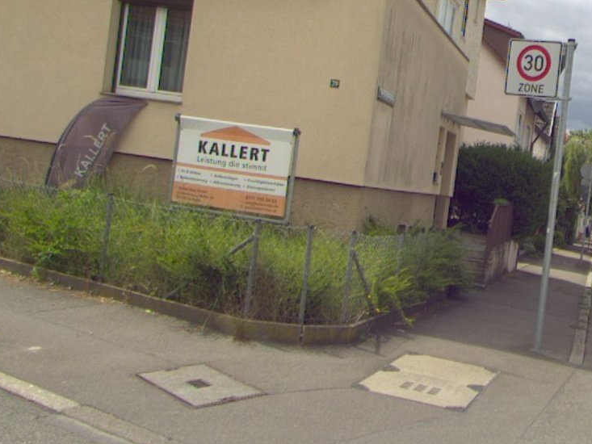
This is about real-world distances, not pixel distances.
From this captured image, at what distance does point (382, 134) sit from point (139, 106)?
331 cm

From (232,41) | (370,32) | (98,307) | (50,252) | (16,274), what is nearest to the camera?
(98,307)

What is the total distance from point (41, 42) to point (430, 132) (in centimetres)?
592

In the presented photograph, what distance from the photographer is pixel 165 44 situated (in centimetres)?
1175

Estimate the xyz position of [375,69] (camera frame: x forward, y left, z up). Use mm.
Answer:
(10394, -1028, 1901)

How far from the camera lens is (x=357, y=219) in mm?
10579

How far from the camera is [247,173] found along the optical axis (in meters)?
9.66

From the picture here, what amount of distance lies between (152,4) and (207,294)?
18.1 ft

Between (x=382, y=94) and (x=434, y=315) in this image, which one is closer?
(x=434, y=315)

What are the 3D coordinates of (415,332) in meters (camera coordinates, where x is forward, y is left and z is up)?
(8.28, -1.24, -1.11)

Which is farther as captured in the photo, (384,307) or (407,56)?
(407,56)

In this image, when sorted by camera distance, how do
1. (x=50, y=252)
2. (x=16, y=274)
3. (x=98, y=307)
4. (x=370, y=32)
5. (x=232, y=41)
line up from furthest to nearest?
(x=232, y=41) > (x=370, y=32) > (x=16, y=274) > (x=50, y=252) > (x=98, y=307)

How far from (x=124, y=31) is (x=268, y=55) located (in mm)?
2267

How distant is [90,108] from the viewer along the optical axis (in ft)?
38.5

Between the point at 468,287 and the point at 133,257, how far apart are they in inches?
207

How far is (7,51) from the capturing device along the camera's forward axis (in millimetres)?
12347

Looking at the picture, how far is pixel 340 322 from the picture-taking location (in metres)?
7.39

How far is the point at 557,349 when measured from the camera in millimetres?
8557

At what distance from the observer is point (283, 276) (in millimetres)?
7194

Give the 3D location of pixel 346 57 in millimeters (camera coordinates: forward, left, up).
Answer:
(10551, -668, 2067)

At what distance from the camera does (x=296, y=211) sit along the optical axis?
10836mm

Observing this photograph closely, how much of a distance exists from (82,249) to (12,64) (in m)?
4.57
